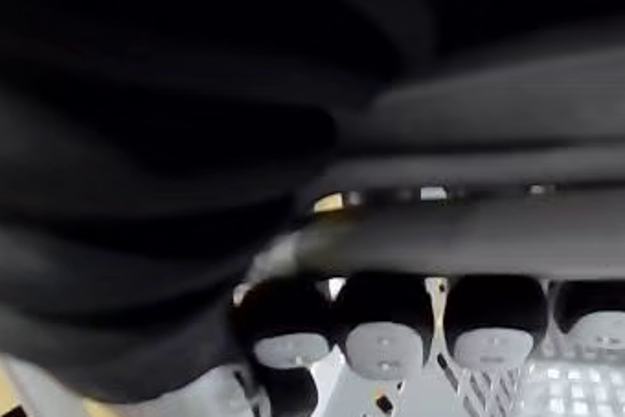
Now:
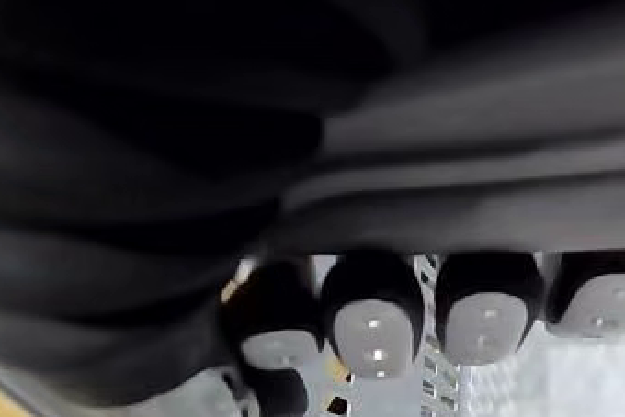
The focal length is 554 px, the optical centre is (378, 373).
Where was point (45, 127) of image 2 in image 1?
on the gripper
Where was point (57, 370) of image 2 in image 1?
on the gripper
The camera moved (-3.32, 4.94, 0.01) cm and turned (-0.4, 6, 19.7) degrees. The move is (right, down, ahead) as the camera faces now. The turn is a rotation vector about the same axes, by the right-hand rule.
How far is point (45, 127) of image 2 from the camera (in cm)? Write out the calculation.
Same point in image 1: it moves with the camera, so can't triangulate
Depth ≈ 4.6 cm
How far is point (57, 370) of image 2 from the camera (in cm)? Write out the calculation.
Same point in image 1: it moves with the camera, so can't triangulate
Depth ≈ 6.9 cm
